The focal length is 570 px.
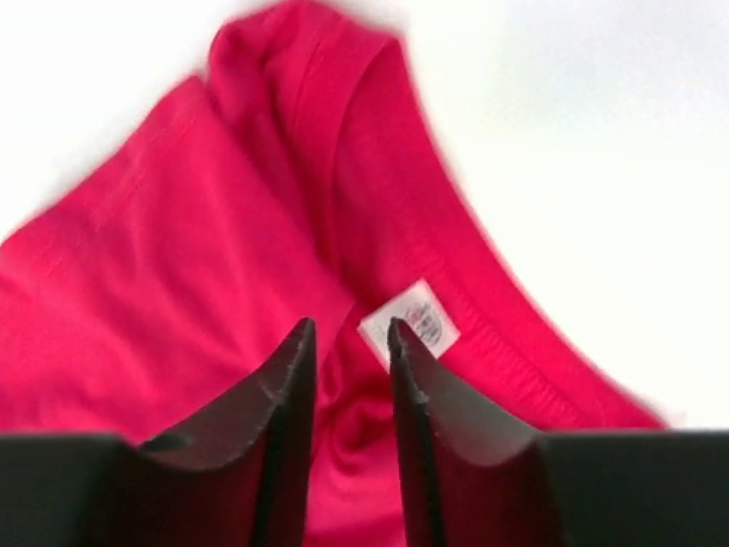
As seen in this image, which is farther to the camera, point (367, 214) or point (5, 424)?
point (5, 424)

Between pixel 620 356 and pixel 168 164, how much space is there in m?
0.181

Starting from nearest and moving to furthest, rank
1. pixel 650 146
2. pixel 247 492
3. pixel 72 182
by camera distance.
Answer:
pixel 247 492 < pixel 650 146 < pixel 72 182

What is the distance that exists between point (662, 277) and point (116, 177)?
0.206m

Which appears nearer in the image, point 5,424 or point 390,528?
point 390,528

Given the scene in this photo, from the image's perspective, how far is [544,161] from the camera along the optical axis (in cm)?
20.1

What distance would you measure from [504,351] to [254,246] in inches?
3.92

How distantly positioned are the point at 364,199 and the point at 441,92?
0.047 meters

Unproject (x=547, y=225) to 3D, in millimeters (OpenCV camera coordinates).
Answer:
(66, -17, 205)

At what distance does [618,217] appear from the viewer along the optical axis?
0.664ft

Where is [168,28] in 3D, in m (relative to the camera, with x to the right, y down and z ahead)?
(-0.072, -0.090, 0.205)

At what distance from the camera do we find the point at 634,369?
21.2cm

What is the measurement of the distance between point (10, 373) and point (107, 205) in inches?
3.37

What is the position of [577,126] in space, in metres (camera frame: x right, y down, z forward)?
(0.075, -0.051, 0.198)

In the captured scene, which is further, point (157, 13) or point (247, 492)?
point (157, 13)

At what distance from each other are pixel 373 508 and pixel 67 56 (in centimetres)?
20.3

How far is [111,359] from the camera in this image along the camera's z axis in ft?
0.744

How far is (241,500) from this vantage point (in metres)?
0.075

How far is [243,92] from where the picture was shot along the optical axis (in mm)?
200

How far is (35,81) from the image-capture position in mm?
213

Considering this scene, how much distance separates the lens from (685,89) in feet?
0.633

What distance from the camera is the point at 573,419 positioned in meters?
0.216

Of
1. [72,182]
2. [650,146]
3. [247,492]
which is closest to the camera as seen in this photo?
[247,492]
